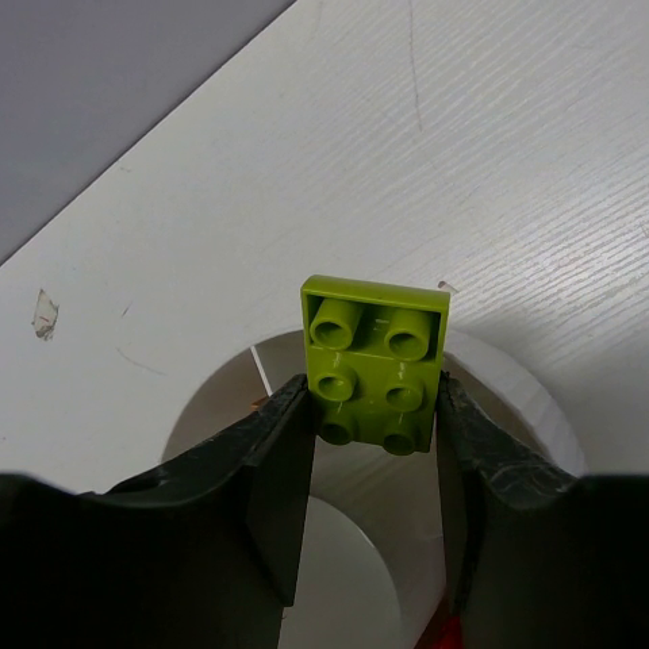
| distance from fingertips to the green brick @ (373, 337) | 2.6 cm. |
